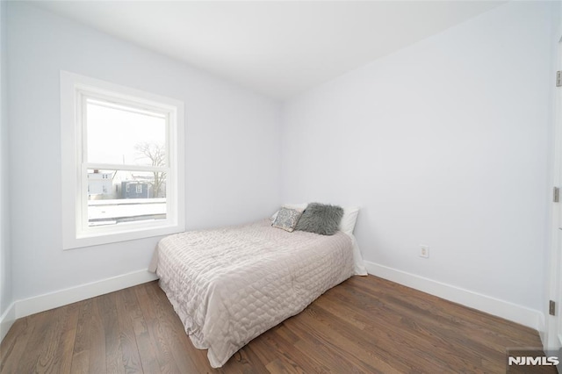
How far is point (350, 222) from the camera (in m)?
2.486
